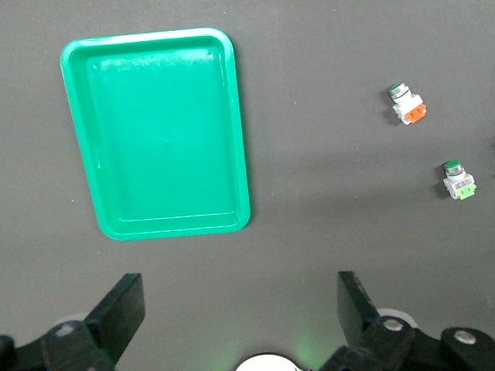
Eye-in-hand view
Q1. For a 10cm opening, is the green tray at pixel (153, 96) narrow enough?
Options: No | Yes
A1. No

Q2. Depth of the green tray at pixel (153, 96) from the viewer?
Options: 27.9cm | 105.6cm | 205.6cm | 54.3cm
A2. 54.3cm

